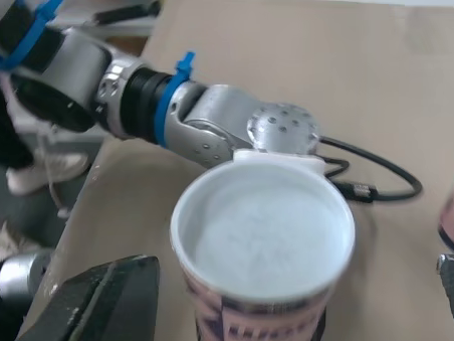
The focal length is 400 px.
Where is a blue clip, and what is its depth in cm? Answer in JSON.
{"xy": [183, 68], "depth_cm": 30.4}
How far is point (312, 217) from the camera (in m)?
0.153
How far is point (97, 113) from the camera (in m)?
0.318
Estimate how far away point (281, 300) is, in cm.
13.2
